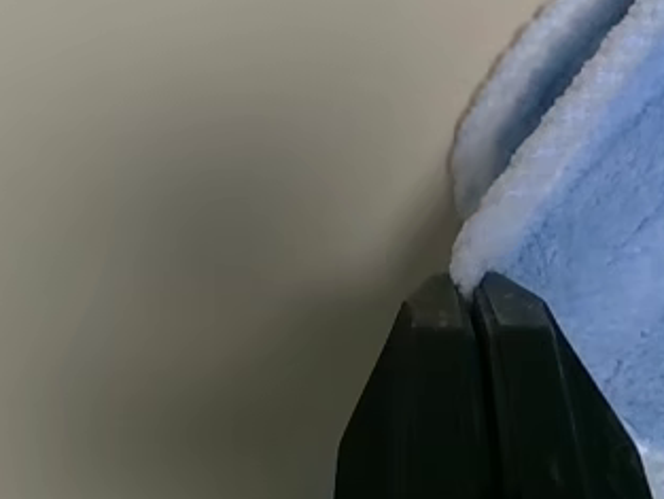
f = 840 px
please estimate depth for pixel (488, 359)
Approx. 9.4 cm
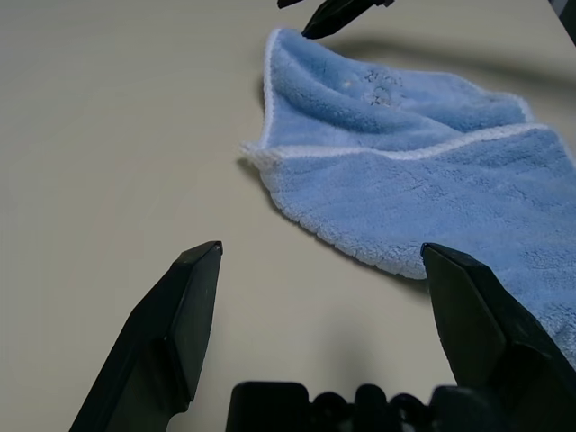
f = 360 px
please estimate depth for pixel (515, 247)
Approx. 18.9 cm
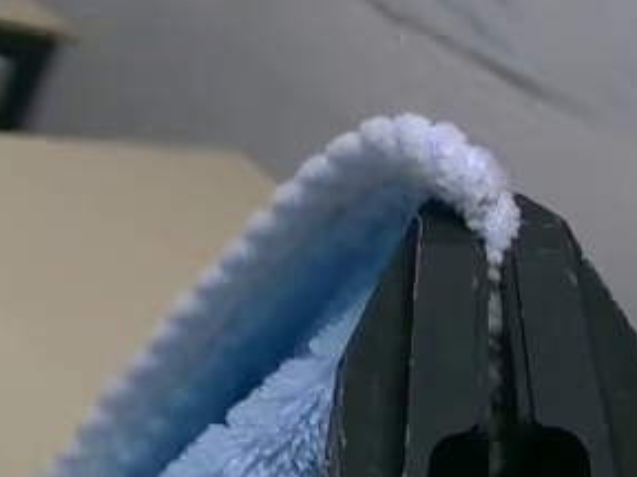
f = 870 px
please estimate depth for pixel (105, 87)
Approx. 167.5 cm
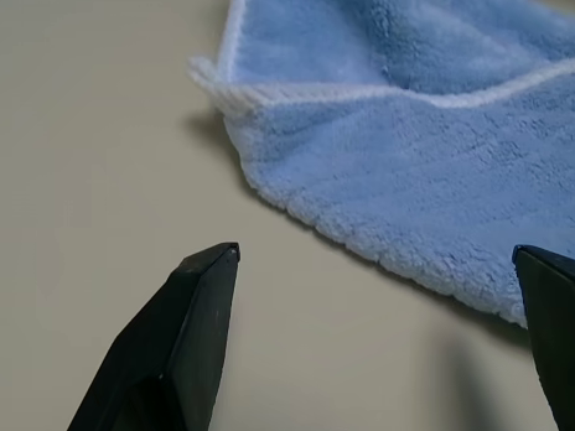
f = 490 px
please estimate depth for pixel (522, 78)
Approx. 20.9 cm
